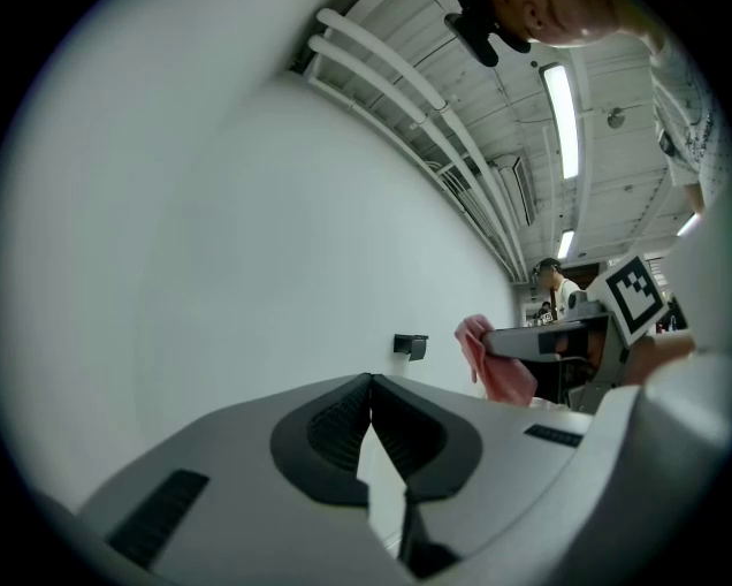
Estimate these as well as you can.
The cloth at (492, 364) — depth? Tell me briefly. The cloth at (492, 364) sits about 157 mm away.
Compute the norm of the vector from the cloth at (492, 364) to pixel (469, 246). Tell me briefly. Roughly 2050 mm in a straight line.
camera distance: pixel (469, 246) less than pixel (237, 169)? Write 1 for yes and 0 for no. 0
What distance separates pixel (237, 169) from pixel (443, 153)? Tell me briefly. My estimate is 1859 mm.
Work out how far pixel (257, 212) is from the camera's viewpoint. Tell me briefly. About 533 mm.
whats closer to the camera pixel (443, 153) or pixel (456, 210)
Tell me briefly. That's pixel (443, 153).
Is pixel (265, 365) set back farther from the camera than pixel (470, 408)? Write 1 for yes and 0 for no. 1
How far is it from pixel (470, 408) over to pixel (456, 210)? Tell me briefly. Around 2167 mm, point to point.
